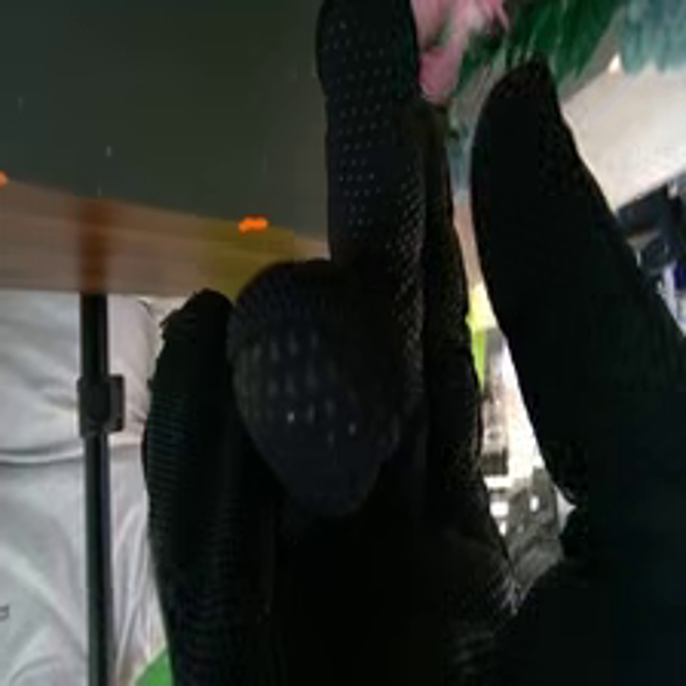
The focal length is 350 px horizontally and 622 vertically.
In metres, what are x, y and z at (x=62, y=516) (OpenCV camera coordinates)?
(-0.415, 0.144, 0.502)

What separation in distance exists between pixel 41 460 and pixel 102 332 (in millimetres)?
312

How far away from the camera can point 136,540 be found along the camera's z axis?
1.865ft

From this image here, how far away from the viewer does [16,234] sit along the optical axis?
0.25 m

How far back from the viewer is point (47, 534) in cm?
48.9

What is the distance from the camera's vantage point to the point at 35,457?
0.48 m

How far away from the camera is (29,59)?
15.5 cm

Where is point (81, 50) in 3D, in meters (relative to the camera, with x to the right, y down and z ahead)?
(-0.121, -0.074, 0.156)

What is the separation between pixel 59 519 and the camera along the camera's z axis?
1.637 ft

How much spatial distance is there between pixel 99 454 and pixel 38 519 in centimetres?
31.4

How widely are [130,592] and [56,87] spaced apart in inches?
21.11

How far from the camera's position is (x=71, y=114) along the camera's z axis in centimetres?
18.0

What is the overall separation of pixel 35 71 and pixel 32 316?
17.70 inches

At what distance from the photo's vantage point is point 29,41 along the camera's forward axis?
0.15 metres

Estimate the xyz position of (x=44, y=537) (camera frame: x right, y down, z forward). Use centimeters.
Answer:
(-42.9, 15.7, 48.7)

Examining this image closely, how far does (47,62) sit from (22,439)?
47.4 centimetres

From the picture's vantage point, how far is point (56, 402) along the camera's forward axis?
1.655 feet
